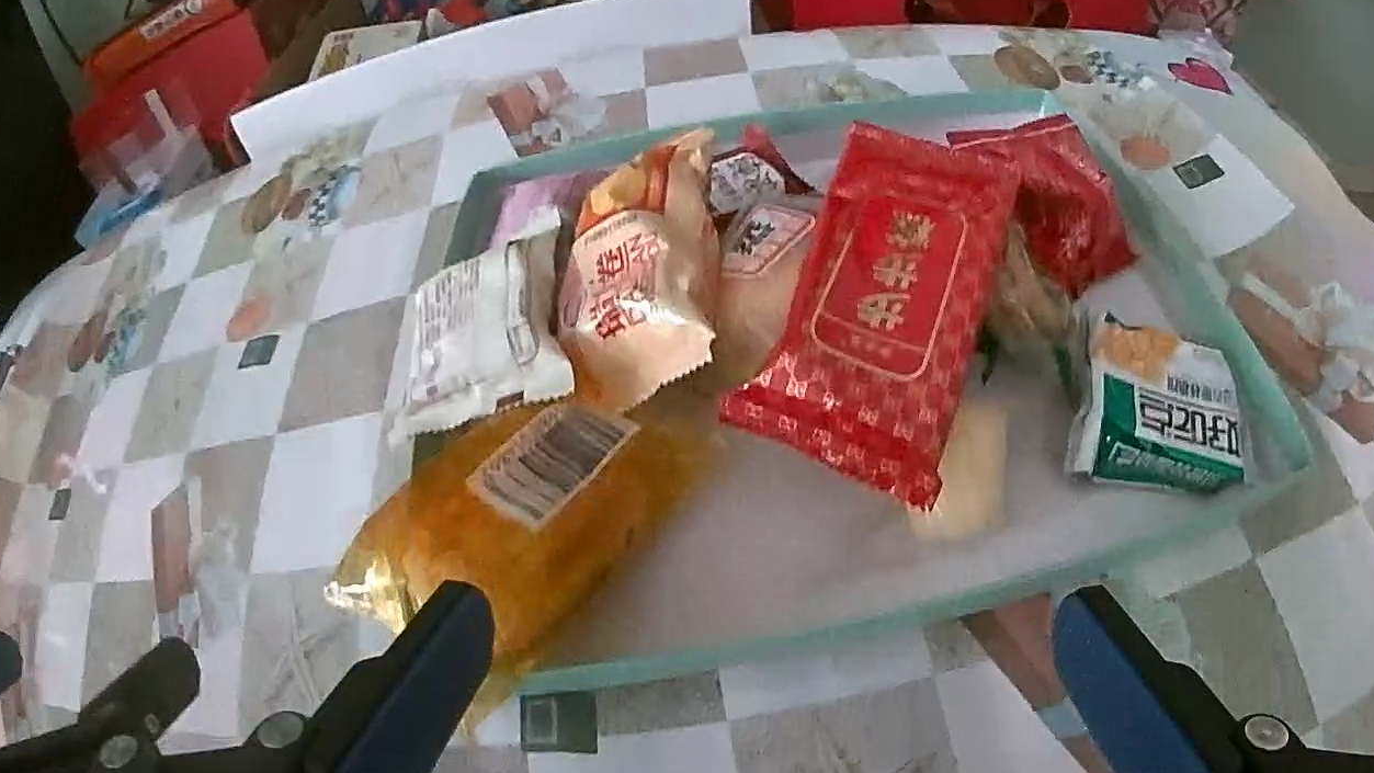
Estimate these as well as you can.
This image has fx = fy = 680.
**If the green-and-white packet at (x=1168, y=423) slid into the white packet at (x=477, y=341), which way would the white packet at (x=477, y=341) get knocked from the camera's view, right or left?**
left

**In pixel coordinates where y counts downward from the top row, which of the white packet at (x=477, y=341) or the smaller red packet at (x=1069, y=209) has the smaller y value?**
the smaller red packet

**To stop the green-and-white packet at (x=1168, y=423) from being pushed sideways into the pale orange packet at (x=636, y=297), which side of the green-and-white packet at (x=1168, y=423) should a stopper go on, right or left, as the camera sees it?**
left

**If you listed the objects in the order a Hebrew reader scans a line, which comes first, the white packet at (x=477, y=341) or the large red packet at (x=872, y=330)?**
the large red packet

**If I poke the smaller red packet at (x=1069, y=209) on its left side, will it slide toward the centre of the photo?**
no

